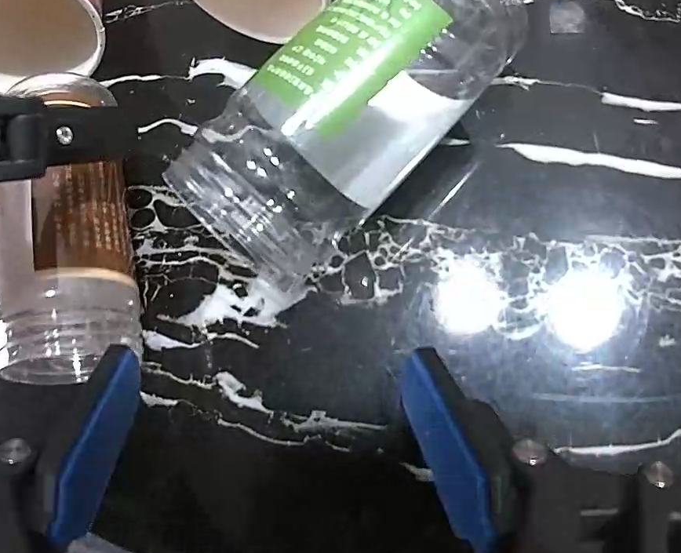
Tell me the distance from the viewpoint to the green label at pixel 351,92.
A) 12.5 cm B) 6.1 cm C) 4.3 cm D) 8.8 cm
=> A) 12.5 cm
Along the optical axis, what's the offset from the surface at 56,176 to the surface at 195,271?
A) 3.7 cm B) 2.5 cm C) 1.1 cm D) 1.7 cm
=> A) 3.7 cm
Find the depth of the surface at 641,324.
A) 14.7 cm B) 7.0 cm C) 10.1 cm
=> A) 14.7 cm
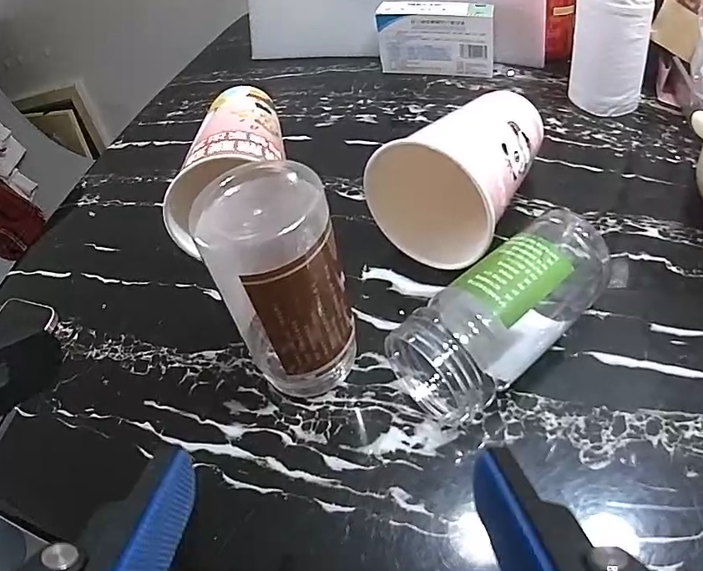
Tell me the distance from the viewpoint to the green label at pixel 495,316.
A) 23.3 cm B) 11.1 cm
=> A) 23.3 cm
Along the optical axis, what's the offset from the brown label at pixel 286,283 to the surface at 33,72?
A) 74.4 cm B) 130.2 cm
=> A) 74.4 cm
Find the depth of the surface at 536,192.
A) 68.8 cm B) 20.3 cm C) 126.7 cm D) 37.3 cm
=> D) 37.3 cm
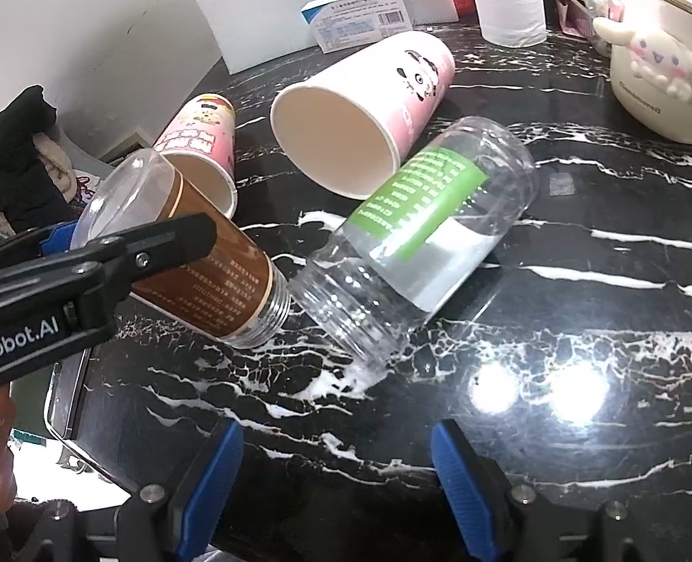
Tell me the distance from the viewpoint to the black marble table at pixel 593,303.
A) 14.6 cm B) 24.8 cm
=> A) 14.6 cm
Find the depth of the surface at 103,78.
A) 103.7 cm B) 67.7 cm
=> B) 67.7 cm
